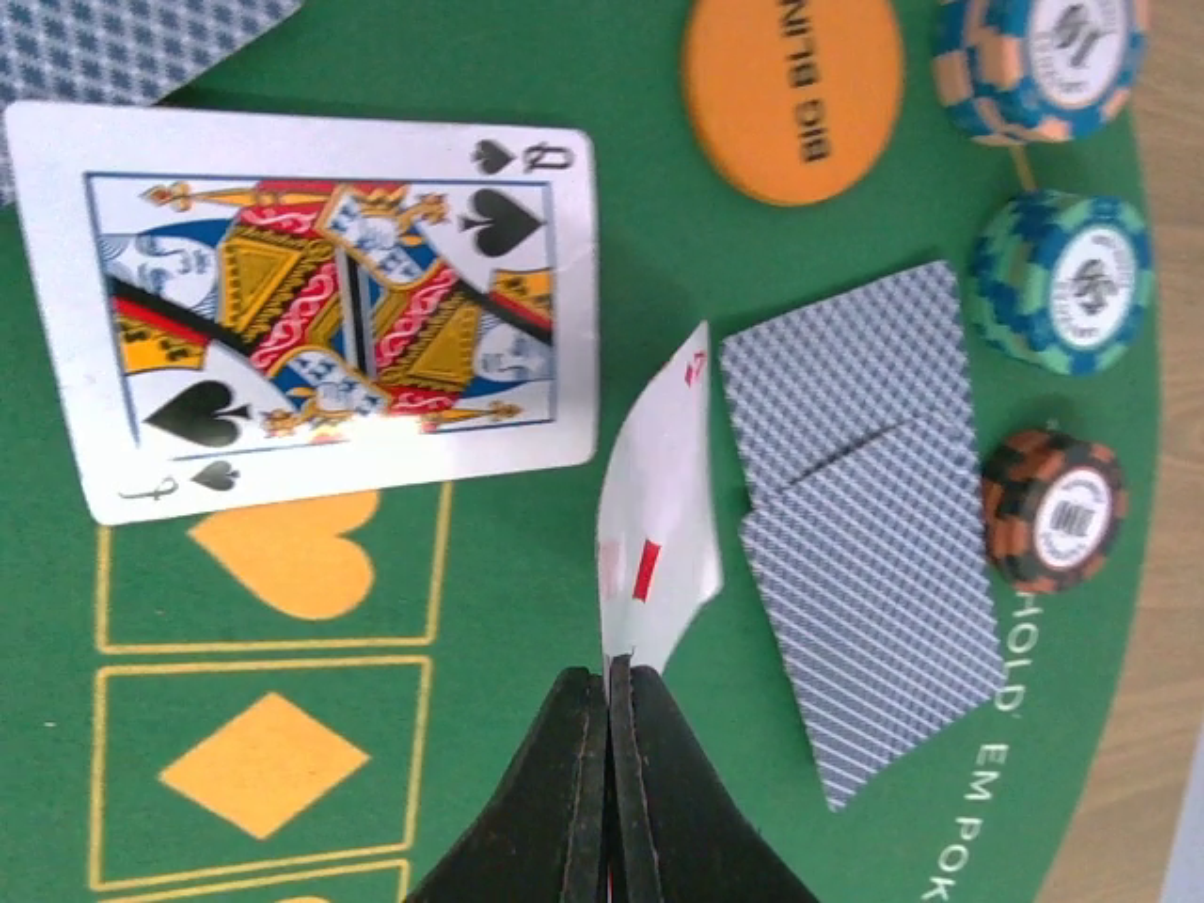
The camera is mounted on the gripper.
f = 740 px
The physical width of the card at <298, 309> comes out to 2.4 inches.
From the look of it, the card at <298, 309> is 4.6 inches from the camera.
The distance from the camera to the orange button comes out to 5.6 inches.
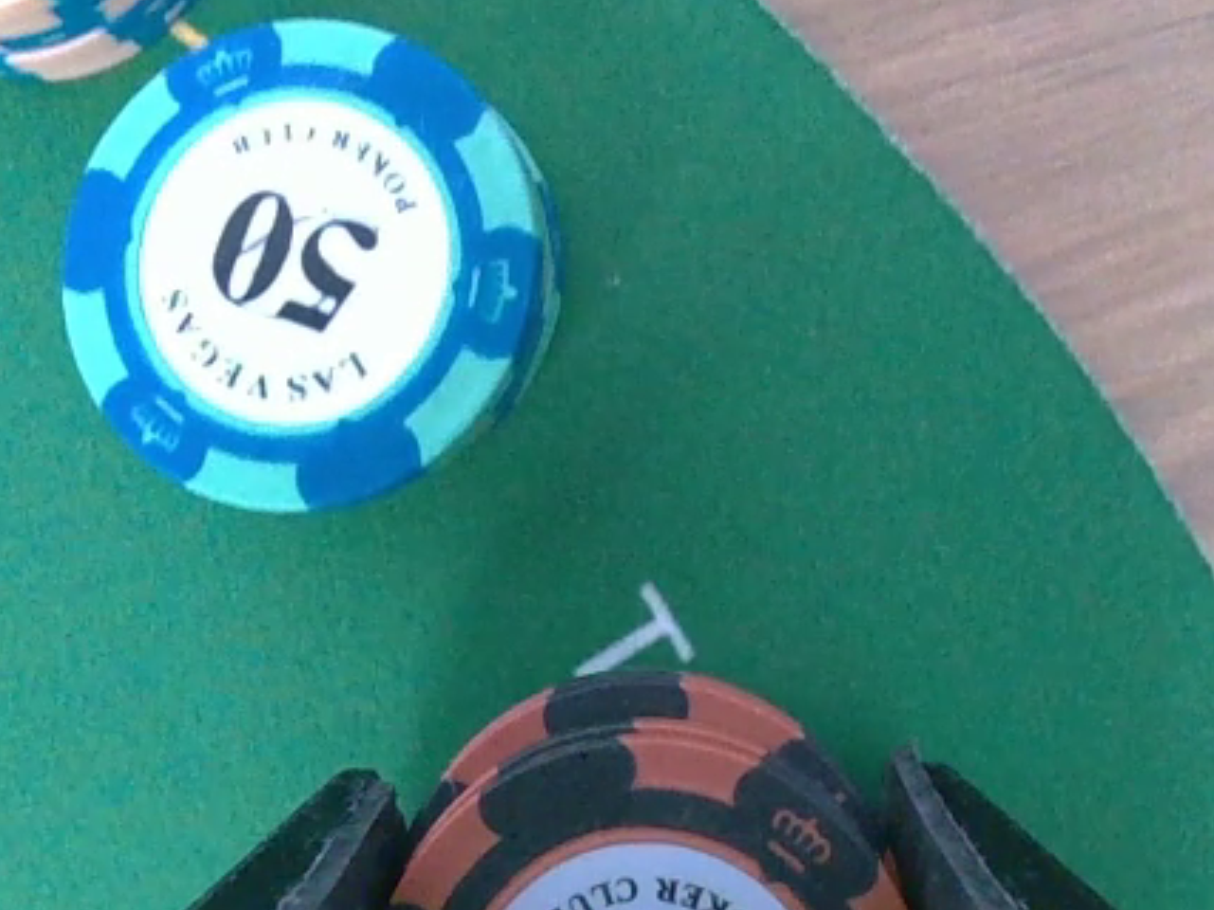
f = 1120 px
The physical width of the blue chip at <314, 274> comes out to 1.5 inches.
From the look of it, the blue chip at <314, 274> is 3.5 inches from the camera.
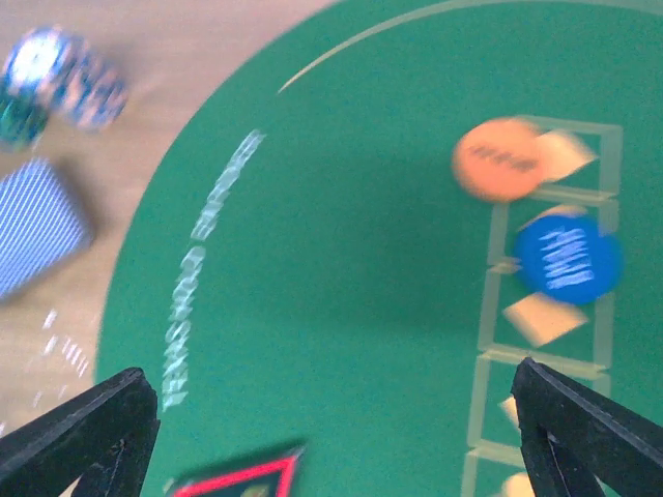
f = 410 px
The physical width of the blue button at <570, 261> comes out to 2.0 inches.
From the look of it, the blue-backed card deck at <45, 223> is 9.1 inches from the camera.
